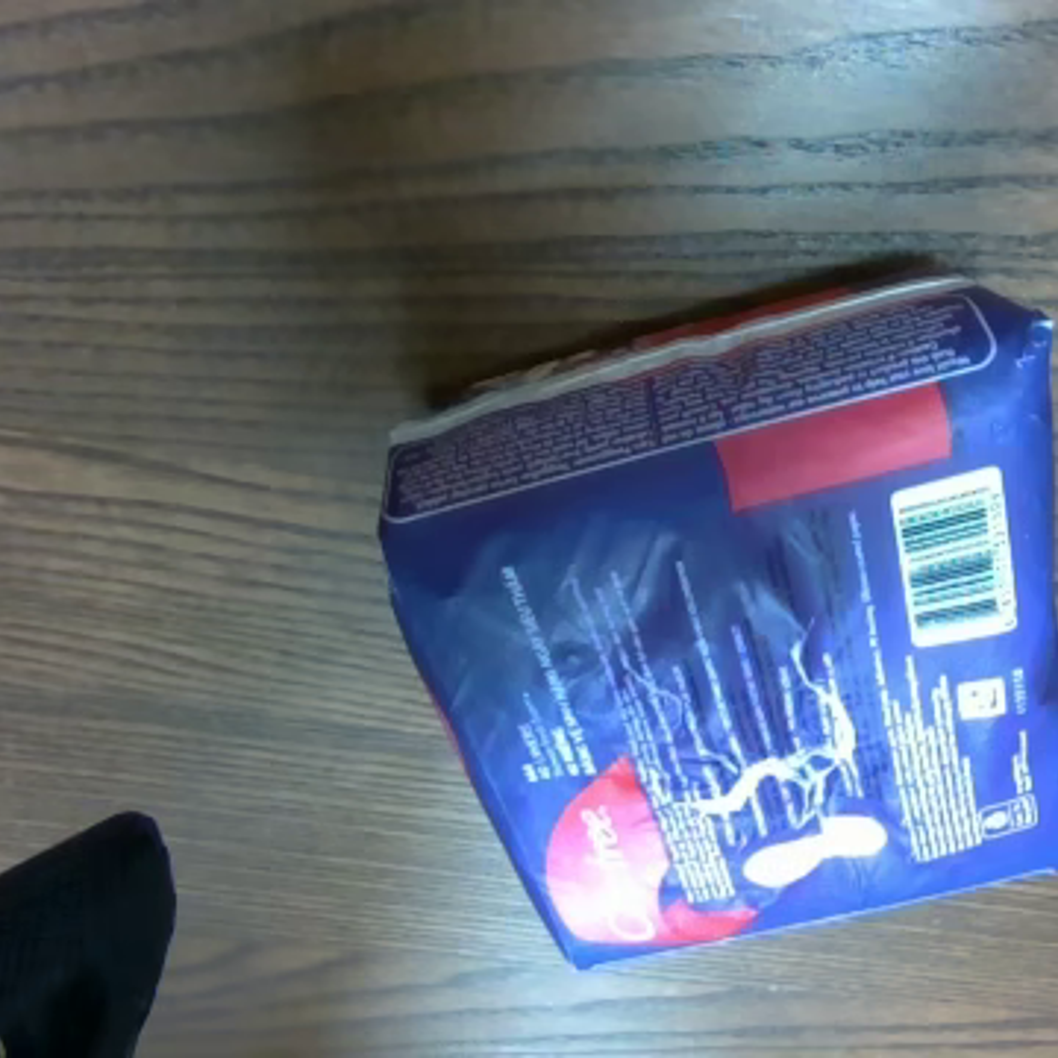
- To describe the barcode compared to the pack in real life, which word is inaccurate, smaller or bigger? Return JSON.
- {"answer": "bigger"}
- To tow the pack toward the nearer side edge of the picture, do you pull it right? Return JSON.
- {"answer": "yes"}
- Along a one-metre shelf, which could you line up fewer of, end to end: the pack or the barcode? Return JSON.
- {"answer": "the pack"}
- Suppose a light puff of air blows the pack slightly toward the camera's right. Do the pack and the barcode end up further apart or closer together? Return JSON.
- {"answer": "closer together"}
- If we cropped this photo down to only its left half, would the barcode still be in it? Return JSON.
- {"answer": "no"}
